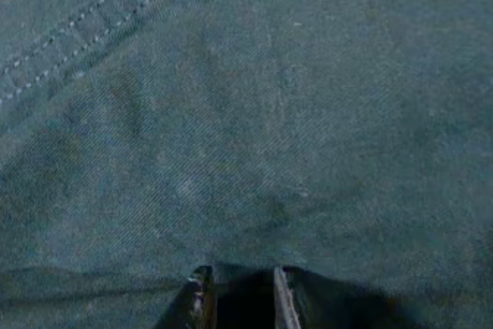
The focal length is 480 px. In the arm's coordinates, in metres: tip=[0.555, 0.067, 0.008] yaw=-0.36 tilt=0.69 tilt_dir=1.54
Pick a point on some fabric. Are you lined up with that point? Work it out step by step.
Fabric: pixel (239, 96)
Going straight down, the gripper lands at: (278, 278)
Error right in the picture ≈ -0.008 m
Error up in the picture ≈ 0.044 m
Picture right, in the arm's axes = (cos(yaw), sin(yaw)) = (cos(-0.36), sin(-0.36)) = (0.936, -0.352)
Picture up, in the arm's axes = (-sin(yaw), cos(yaw)) = (0.352, 0.936)
Move = error right · picture right + error up · picture up = -0.008 · (0.936, -0.352) + 0.044 · (0.352, 0.936) = (0.008, 0.044) m
New position = tip + move = (0.555, 0.067) + (0.008, 0.044) = (0.563, 0.111) m
Distance to move = √(0.008² + 0.044²) = 0.045 m
Lined up (within 0.02 m)? 0.045 ≥ 0.02, so no
